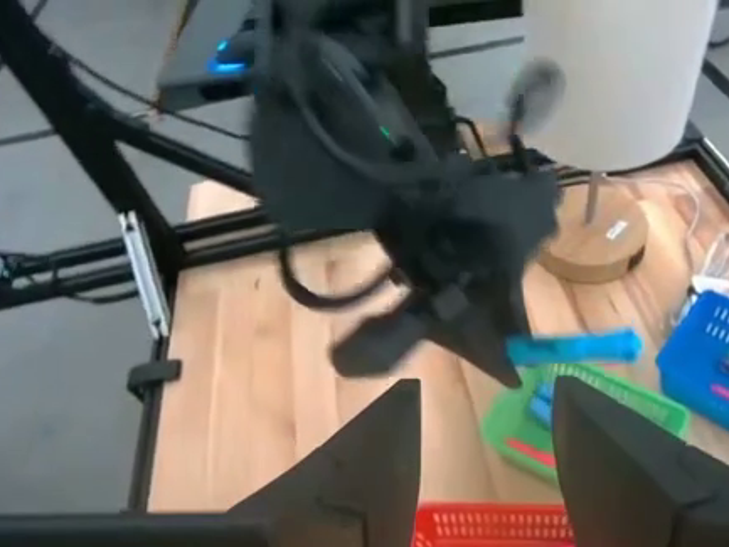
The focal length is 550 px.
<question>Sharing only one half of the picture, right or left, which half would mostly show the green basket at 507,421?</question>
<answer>Right</answer>
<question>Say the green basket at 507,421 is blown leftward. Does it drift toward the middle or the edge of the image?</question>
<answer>The middle</answer>
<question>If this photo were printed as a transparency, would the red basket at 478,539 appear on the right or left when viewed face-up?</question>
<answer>Right</answer>
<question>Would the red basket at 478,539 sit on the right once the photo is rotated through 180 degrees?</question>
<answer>No</answer>
